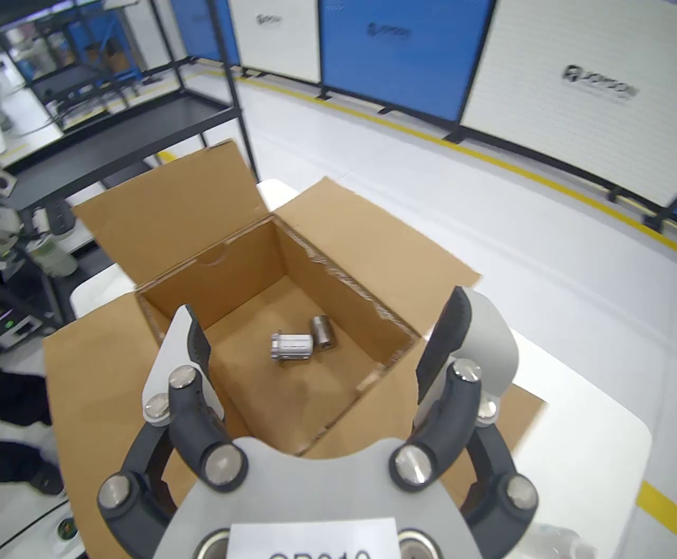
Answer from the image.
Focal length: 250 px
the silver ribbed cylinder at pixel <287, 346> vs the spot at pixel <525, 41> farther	the spot at pixel <525, 41>
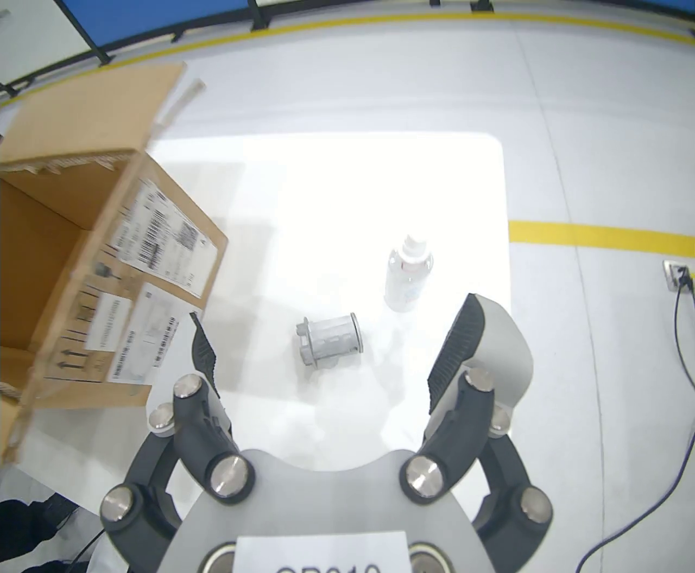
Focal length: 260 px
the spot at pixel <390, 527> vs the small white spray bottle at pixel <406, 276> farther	the small white spray bottle at pixel <406, 276>
